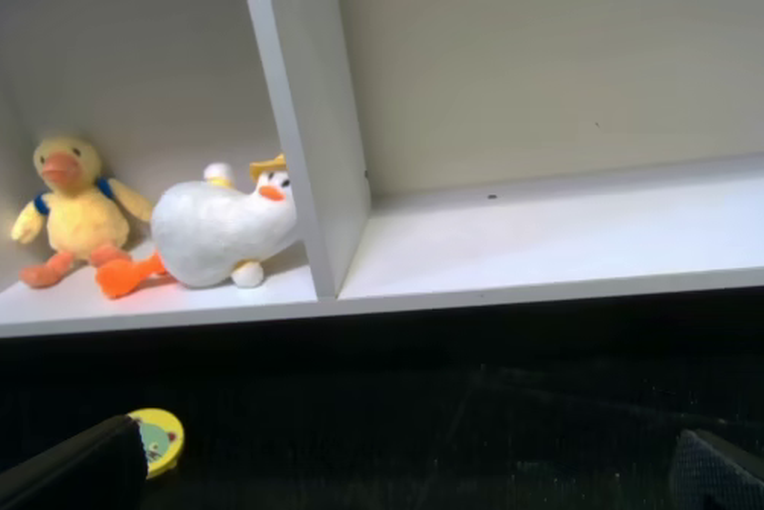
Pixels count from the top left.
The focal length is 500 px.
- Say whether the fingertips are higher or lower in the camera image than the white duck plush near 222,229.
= lower
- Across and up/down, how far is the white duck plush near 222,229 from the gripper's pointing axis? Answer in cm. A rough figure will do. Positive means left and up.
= [+11, -6]
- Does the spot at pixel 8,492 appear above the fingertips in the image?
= no
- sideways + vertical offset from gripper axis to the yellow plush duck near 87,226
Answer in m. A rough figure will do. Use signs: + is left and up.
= [+0.26, -0.09]
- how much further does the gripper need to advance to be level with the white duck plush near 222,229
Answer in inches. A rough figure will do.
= 10
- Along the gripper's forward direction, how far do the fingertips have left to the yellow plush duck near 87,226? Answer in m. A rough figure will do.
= 0.32
